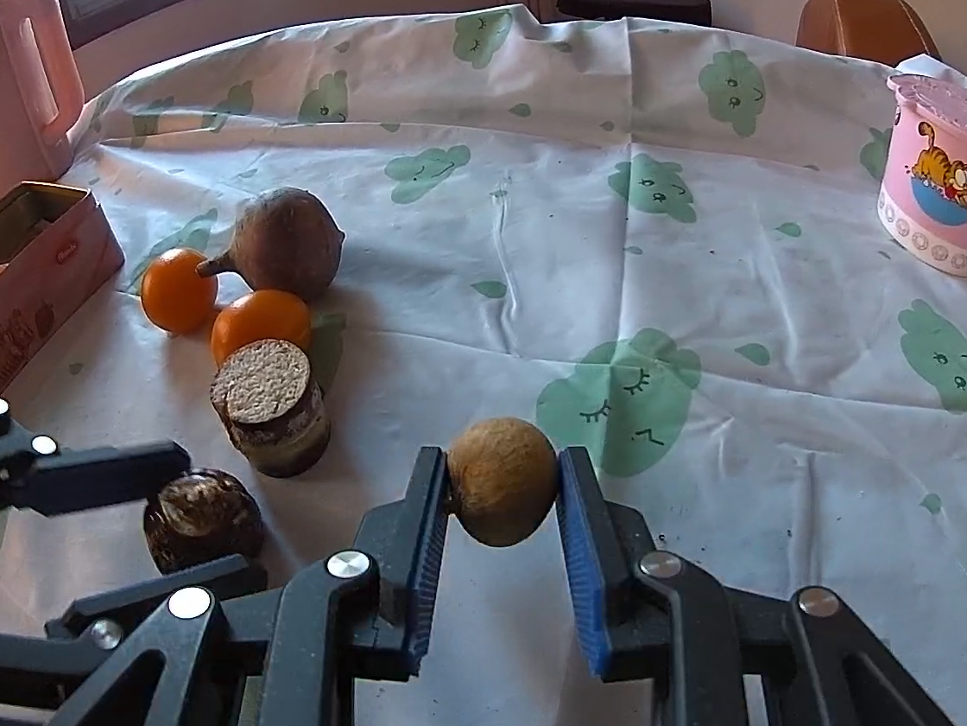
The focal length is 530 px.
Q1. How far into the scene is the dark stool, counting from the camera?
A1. 167.0 cm

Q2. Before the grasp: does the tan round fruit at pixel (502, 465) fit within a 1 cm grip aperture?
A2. no

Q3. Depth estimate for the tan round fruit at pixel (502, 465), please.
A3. 10.6 cm

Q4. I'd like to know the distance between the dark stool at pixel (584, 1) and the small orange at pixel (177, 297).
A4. 194.7 cm

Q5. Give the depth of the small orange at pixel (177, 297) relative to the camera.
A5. 19.0 cm

